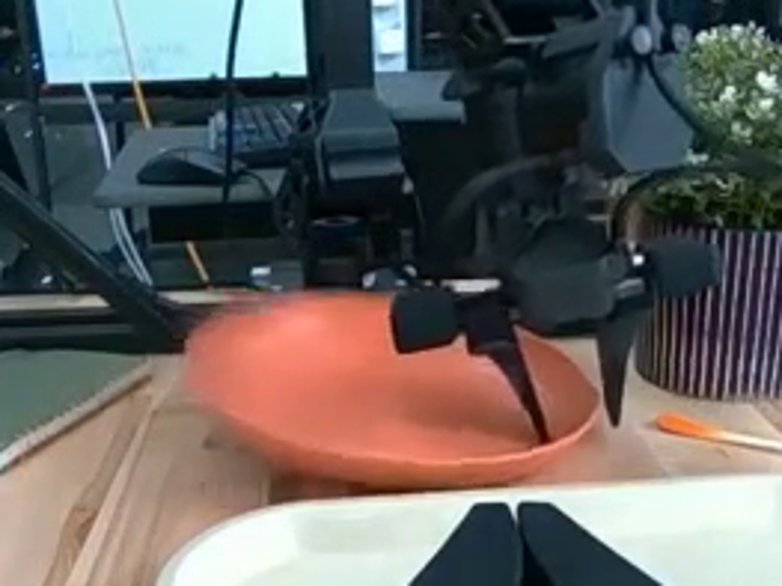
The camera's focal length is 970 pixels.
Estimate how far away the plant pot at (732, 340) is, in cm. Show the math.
True size ~ 11.9 cm
Edge pixels: (730, 396), (740, 230)
Size in the image = sqrt((740 - 730)**2 + (396 - 230)**2) = 166 px
Depth = focal length * true size / size in the image = 970 * 11.9 / 166 = 69.5 cm
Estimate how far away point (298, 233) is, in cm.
72.5
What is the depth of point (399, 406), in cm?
66.8
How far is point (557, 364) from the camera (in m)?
0.630
